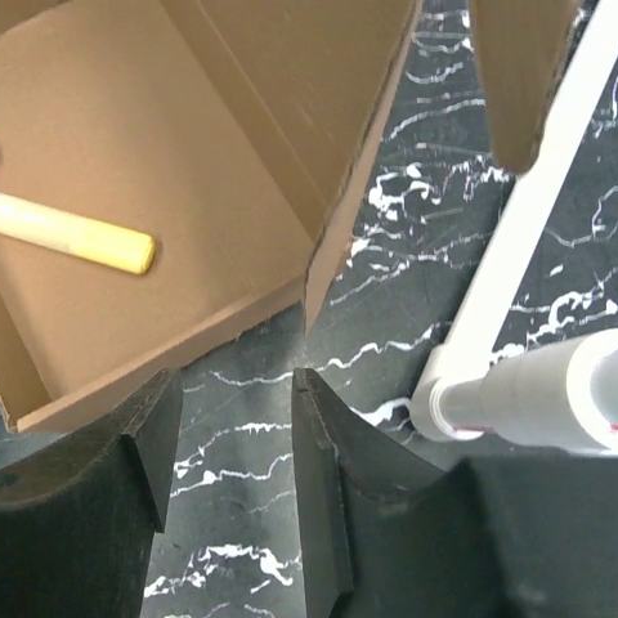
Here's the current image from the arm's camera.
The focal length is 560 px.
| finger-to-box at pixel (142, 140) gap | 24.9cm. |
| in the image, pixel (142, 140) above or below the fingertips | Above. |
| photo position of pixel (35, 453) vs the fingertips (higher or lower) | Lower. |
